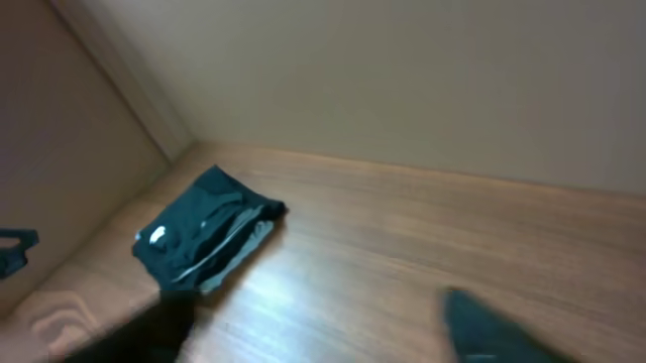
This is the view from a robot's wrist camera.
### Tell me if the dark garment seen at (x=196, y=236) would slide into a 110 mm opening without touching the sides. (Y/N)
N

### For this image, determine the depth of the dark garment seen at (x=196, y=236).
Its depth is about 25.3 in.

